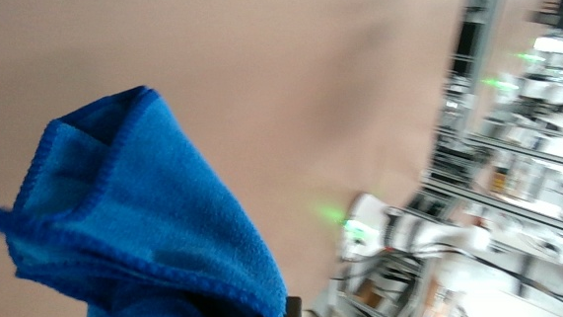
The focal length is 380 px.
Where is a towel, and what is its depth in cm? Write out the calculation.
Pixel: (144, 225)
Opposite edges: (67, 296), (221, 182)
Apparent size = √((221 - 67)² + (296 - 182)²) = 192 px
Physical size ≈ 6.6 cm
Depth = focal length × physical size / apparent size = 380 × 6.6 / 192 = 13.1 cm
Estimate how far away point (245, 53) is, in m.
0.613
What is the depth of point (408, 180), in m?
1.582
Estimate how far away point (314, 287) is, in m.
1.137
